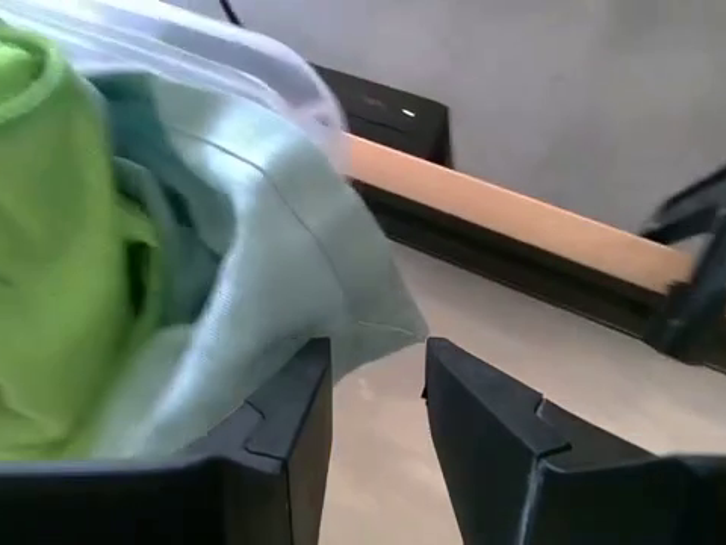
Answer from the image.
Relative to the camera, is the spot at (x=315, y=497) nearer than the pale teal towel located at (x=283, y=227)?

Yes

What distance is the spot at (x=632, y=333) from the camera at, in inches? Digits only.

9.1

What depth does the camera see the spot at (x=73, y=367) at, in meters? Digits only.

0.135

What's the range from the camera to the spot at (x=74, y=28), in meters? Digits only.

0.165

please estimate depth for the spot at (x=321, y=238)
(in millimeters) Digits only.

111

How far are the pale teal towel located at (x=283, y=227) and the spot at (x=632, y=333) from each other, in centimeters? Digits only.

19.2

